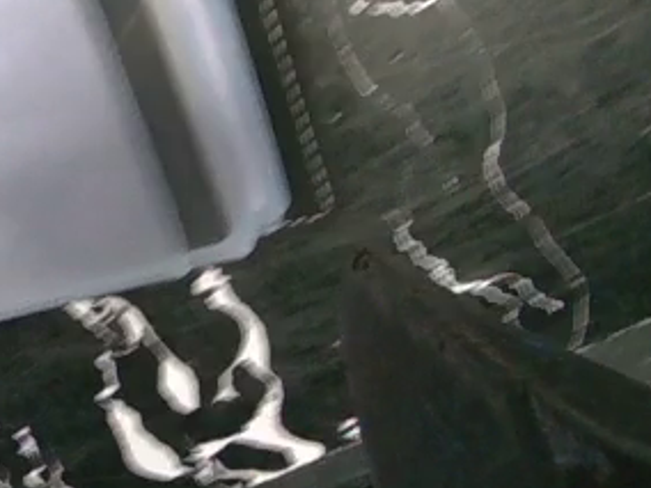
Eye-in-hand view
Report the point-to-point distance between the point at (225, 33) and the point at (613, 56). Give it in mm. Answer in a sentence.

The real-world distance between the point at (225, 33) and the point at (613, 56) is approximately 76 millimetres.

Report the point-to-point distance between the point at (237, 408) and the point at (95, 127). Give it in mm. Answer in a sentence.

The real-world distance between the point at (237, 408) and the point at (95, 127) is approximately 84 millimetres.

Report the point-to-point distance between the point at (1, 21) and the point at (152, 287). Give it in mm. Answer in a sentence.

The real-world distance between the point at (1, 21) and the point at (152, 287) is approximately 70 millimetres.

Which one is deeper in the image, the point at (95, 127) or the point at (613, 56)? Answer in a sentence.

From the camera's viewpoint, the farther of the point at (613, 56) and the point at (95, 127) is the point at (613, 56).

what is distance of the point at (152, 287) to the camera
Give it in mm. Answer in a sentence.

The point at (152, 287) lies at roughly 203 millimetres from the camera.

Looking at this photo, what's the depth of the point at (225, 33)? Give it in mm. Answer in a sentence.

In this image, the depth of the point at (225, 33) is roughly 164 millimetres.

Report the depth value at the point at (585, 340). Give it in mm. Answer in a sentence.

In camera coordinates, the point at (585, 340) has a depth of 233 millimetres.

